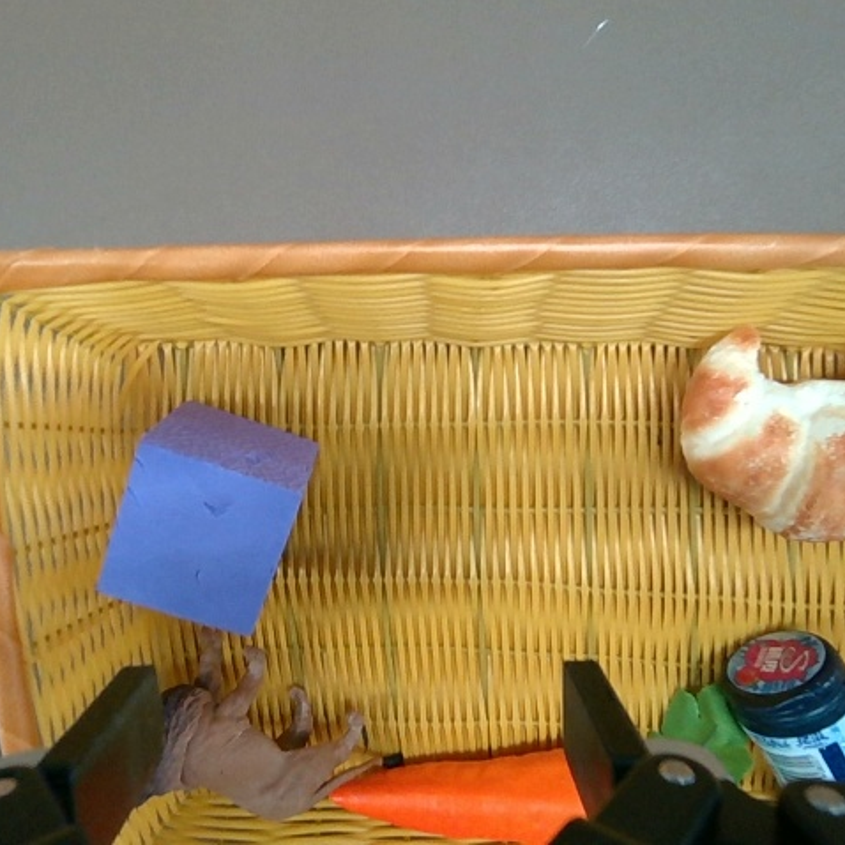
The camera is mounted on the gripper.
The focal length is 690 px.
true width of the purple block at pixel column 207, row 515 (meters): 0.058
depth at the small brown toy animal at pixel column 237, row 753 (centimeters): 27.6
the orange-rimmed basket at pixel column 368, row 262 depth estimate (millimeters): 223
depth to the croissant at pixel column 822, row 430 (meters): 0.252
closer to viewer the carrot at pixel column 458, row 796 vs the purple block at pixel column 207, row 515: purple block
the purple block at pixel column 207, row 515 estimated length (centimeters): 8.2
